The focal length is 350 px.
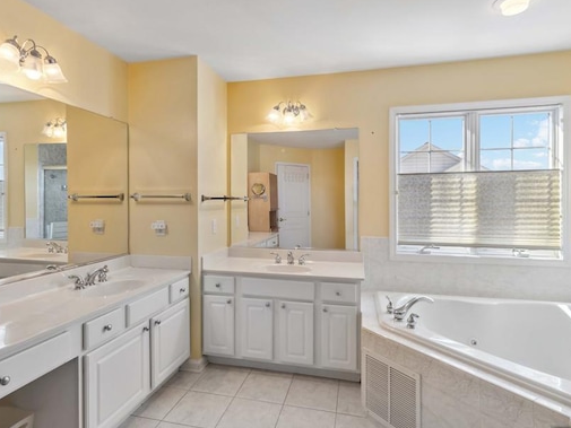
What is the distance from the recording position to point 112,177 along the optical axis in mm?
2721

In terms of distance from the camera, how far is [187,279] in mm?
2725

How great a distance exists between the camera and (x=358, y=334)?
2.59 m

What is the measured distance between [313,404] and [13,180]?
236cm

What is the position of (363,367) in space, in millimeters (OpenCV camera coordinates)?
(510, 1019, 2339)

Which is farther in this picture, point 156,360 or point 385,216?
point 385,216

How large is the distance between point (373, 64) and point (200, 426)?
9.82 ft

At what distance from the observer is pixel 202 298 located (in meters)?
2.81

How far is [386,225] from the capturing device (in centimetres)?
312

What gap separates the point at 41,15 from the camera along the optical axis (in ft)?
6.70

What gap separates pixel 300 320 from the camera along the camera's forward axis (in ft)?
8.75

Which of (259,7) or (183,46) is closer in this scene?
(259,7)

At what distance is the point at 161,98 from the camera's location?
279 cm

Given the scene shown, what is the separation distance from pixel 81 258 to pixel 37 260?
1.12 ft

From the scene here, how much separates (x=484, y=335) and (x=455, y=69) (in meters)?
2.12

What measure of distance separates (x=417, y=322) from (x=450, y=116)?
174 centimetres

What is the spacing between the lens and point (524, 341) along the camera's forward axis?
2636 mm

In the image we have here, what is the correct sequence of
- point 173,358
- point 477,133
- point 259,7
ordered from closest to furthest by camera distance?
1. point 259,7
2. point 173,358
3. point 477,133

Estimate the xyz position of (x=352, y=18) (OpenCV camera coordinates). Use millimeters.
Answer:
(418, -1244, 2264)

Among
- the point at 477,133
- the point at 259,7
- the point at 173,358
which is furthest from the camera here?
the point at 477,133

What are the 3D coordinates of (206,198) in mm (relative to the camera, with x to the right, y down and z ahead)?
(-667, -131, 2869)

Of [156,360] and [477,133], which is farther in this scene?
[477,133]

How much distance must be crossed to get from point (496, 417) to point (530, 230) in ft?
5.96
